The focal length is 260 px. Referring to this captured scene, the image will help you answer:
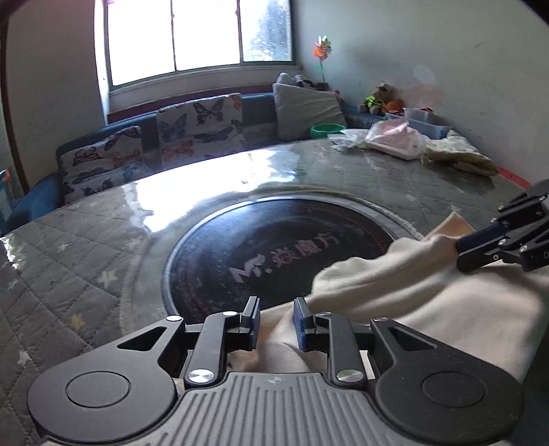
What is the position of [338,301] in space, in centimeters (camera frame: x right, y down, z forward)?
(4.0, 3.9, 15.9)

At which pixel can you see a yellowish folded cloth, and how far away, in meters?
(460,155), 0.421 meters

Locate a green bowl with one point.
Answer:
(326, 130)

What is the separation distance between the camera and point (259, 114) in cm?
177.4

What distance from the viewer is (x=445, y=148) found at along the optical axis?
48.4cm

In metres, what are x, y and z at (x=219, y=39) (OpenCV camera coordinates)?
(-0.590, -2.099, 2.007)

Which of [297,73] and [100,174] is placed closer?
[100,174]

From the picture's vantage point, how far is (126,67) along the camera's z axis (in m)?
1.72

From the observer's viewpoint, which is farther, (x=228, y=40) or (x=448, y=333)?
(x=228, y=40)

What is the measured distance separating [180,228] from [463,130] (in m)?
1.83

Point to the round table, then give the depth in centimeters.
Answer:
[86, 274], 21.9 centimeters

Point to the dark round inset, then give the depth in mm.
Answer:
(275,247), 250 mm

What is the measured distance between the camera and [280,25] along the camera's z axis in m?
2.17

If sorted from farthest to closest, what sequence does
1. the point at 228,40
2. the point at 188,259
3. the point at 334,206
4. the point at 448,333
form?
1. the point at 228,40
2. the point at 334,206
3. the point at 188,259
4. the point at 448,333

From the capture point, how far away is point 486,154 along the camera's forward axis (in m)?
1.16

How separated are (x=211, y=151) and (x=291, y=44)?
6.429 feet

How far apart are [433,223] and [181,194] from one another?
13.80 inches

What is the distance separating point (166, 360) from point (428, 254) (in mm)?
202

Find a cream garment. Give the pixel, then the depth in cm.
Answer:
(429, 309), 14.9 cm

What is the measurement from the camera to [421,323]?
140 millimetres

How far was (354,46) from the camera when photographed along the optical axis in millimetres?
1717

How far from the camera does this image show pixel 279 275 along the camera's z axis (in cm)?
21.7
